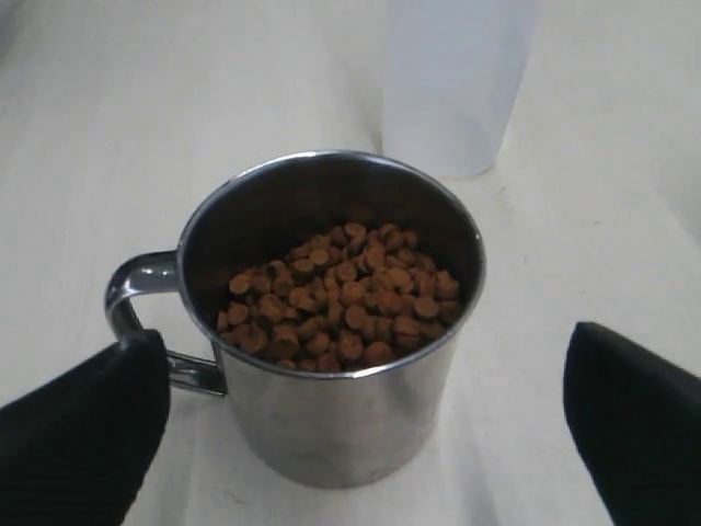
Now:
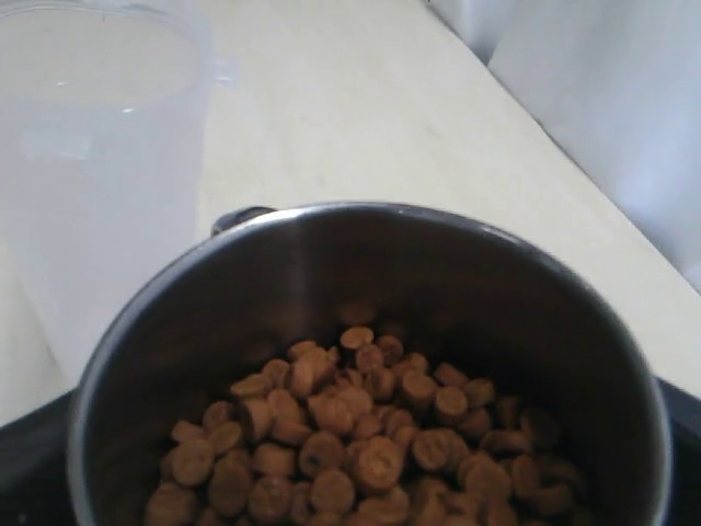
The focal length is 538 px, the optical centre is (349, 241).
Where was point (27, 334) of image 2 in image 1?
[356, 136]
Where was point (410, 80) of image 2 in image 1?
out of view
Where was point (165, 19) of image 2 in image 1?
out of view
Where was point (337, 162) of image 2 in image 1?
[616, 23]
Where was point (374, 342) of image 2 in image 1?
on the gripper
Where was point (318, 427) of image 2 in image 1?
on the gripper
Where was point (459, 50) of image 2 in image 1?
out of view
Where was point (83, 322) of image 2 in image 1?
[437, 75]
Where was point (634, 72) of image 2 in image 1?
out of view
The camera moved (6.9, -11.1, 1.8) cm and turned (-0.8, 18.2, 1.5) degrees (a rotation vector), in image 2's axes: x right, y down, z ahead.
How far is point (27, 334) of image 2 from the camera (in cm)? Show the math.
In image 1: (356, 136)
Lens distortion: small
Without the rotation = (356, 136) rotated by (0.8, -18.2, -1.5) degrees = (177, 125)
Disparity in y = 125 - 334 = -209 px
Pixels from centre = 125 - 241 = -116 px
Depth = (focal length * move down - pixels from centre * move ahead) / disparity = (538 * (-11.1) - (-116) * 1.8) / (-209) = (-5971.8 - (-208.8)) / (-209) = -5763 / (-209) = 27.6 cm
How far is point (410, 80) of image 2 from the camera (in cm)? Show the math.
In image 1: out of view, so can't triangulate
Estimated depth: about 55.5 cm
